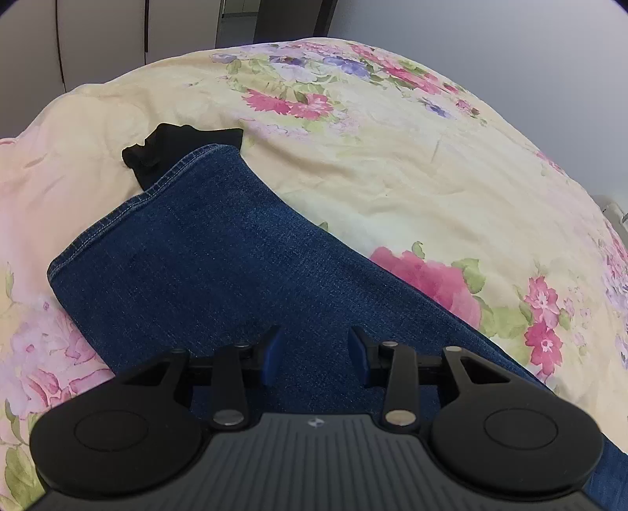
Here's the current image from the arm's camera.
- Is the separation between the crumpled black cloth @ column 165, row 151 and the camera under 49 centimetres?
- yep
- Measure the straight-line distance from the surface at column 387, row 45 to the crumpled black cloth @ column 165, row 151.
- 204.6 centimetres
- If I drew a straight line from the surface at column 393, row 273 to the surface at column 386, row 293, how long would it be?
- 2.7 centimetres
